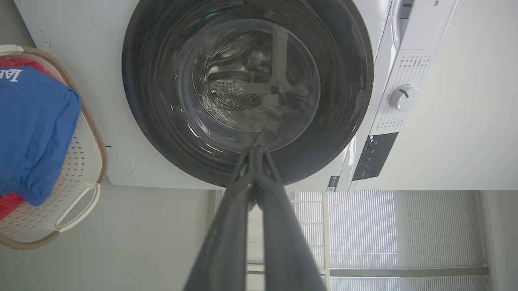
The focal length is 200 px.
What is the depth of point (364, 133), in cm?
48.1
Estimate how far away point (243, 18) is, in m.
0.369
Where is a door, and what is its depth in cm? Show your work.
Position in the image: (154, 121)
Endpoints: (125, 93), (370, 93)
Size in the image = 370 − 125 = 245 px
Physical size ≈ 49.1 cm
Depth = focal length × physical size ÷ size in the image = 200 × 49.1 ÷ 245 = 40.1 cm
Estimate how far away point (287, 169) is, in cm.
49.9
